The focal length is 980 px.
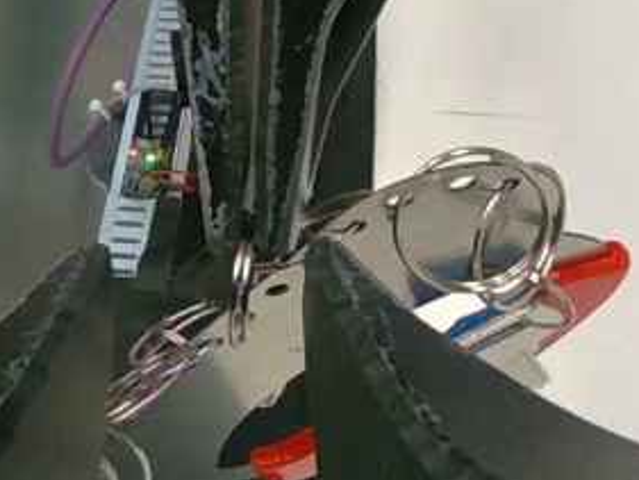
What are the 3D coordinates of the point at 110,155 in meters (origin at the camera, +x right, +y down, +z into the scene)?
(-0.137, -0.055, 0.628)

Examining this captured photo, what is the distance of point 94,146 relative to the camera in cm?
63.0

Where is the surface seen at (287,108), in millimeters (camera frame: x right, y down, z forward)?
(-5, -19, 143)

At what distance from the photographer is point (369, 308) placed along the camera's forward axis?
114mm

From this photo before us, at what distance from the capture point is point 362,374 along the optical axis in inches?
3.87

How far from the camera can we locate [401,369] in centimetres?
9.6

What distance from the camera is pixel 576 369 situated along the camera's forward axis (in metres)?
0.559

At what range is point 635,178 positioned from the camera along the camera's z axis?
0.631 meters

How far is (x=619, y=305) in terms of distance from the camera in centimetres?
58.1

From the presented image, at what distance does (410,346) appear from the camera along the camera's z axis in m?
0.103

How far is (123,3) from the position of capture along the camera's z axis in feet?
2.311

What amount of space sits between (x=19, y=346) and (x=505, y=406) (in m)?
0.048

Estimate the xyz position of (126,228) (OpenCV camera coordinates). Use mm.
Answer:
(-120, -7, 598)

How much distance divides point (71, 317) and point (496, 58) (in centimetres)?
60.8

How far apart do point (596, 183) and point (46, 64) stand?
375 millimetres

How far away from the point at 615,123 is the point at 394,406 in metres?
0.601
